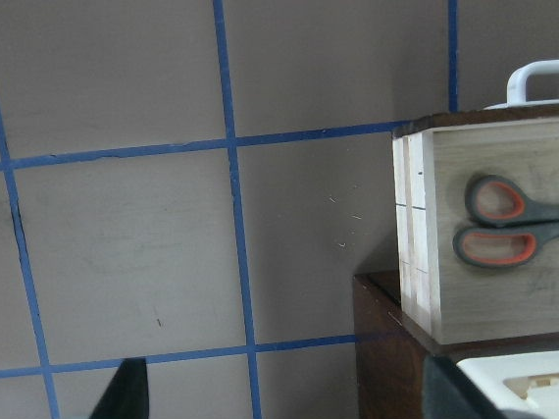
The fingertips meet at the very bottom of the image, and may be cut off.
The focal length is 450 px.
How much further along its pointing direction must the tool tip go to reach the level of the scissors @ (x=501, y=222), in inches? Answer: roughly 8.1 in
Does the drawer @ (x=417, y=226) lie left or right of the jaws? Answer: right
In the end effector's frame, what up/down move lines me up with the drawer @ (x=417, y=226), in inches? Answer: up 1.7 in
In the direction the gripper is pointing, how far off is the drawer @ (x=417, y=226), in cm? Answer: roughly 22.4 cm
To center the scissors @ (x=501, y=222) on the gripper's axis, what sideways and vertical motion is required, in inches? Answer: right 7.5 in, up 1.9 in
